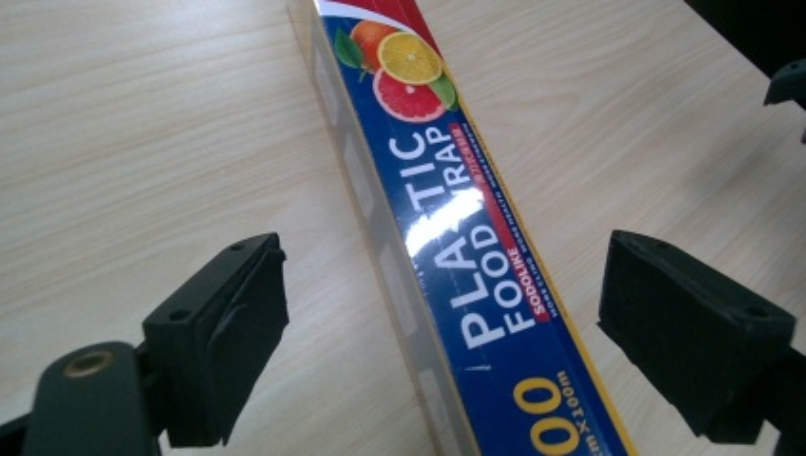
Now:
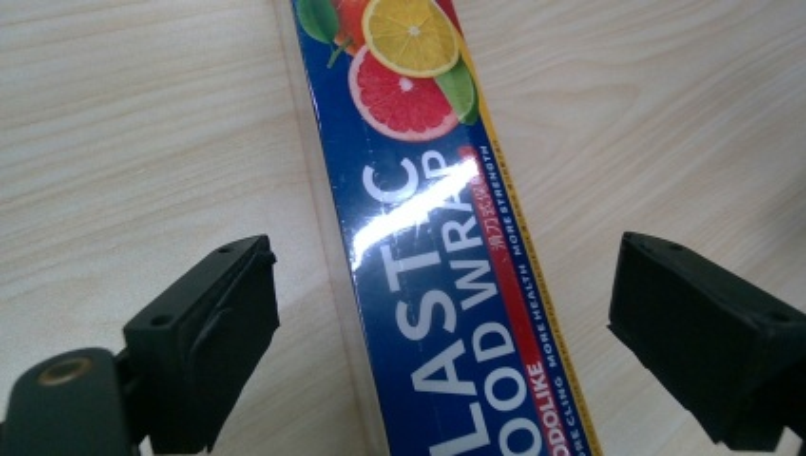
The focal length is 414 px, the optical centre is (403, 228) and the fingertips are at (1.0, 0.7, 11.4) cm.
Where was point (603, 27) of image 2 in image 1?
[547, 54]
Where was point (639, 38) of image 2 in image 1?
[576, 61]
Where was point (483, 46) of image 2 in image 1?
[458, 73]
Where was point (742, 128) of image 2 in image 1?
[663, 119]
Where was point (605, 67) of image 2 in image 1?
[551, 82]
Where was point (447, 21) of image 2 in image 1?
[432, 50]
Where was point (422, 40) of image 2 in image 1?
[417, 62]
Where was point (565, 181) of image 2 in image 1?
[530, 163]
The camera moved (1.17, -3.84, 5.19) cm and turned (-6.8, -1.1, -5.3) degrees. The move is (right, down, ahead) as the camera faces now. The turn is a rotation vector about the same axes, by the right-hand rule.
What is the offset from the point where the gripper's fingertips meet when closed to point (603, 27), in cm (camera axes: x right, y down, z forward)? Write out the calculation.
Match in image 1: (547, 54)
Lens distortion: small
With the camera's turn undone = (547, 54) rotated by (6.8, 1.1, 5.3) degrees = (584, 7)
Parallax in y = 7 - 27 = -20 px
Pixels from centre = 7 - 228 = -221 px
Depth = (focal length · move down - pixels from centre · move ahead) / parallax = (414 · (-3.84) - (-221) · 5.19) / (-20) = (-1589.76 - (-1146.99)) / (-20) = -442.77 / (-20) = 22.1 cm
Right of the camera ≈ 10.8 cm
Down from the camera ≈ -10.8 cm
From the fingertips = (right, down, depth) - fingertips = (10.8, -10.8, 22.1) - (1.0, 0.7, 11.4) = (9.8, -11.5, 10.7) cm
If I closed now, would that point be between the fingertips? no
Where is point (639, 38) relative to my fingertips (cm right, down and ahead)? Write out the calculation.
Match in image 1: (576, 61)
Lens distortion: small
With the camera's turn undone = (576, 61) rotated by (6.8, 1.1, 5.3) degrees = (613, 18)
Parallax in x = 613 - 639 = -26 px
Pixels from centre = 613 - 403 = 210 px
Depth = (focal length · move right - pixels from centre · move ahead) / parallax = (414 · 1.17 - 210 · 5.19) / (-26) = (484.38 - 1089.9) / (-26) = -605.52 / (-26) = 23.3 cm
Right of the camera ≈ 13.5 cm
Down from the camera ≈ -10.8 cm
From the fingertips = (right, down, depth) - fingertips = (13.5, -10.8, 23.3) - (1.0, 0.7, 11.4) = (12.5, -11.5, 11.9) cm
If I closed now, would that point be between the fingertips? no
